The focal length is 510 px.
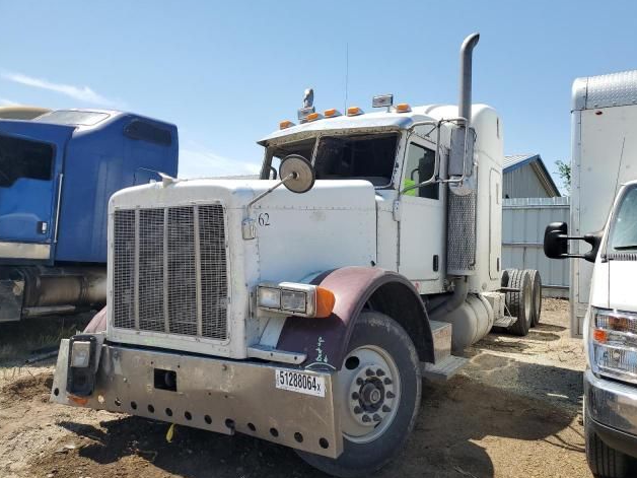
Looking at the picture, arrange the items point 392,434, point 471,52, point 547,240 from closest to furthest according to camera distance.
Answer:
point 392,434, point 547,240, point 471,52

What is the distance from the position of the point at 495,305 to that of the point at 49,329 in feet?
22.5

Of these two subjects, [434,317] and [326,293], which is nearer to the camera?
[326,293]

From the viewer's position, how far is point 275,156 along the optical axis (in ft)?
18.8

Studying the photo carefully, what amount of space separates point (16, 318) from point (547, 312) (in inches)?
430

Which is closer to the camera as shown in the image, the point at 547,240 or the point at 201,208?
the point at 201,208

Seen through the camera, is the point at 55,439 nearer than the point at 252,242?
No

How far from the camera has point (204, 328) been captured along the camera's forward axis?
333 cm

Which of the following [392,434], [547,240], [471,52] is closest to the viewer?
[392,434]

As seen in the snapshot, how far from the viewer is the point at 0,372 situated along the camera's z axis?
19.3 ft

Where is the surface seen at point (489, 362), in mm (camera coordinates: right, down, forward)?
(2176, 1575, 6564)

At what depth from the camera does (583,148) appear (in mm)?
5022

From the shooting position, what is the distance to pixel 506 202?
15508mm

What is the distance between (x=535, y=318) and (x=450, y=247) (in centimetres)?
512

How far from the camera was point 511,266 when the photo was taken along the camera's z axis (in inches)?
594

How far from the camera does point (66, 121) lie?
8.07 meters

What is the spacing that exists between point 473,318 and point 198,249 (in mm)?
4023

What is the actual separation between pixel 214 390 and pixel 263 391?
35 cm

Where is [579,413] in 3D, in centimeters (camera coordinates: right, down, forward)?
(237, 159, 469)

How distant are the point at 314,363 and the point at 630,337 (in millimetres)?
1749

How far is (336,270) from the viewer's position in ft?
11.8

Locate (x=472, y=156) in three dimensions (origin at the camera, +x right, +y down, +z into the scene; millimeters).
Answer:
(1364, -730, 4571)

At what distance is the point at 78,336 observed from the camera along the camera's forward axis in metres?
3.78
